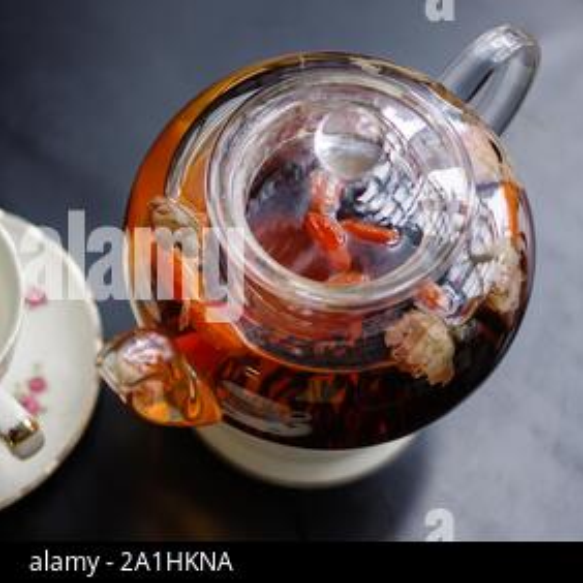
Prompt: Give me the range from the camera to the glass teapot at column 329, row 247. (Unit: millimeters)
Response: 643 mm

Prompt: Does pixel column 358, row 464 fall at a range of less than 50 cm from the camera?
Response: no

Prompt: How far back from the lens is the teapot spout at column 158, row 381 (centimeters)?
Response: 65.9 cm

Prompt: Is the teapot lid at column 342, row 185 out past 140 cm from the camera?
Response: no

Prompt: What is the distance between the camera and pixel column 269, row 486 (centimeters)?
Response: 74.1 cm

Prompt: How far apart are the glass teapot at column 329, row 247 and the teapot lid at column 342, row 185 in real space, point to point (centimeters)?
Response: 2.3 cm

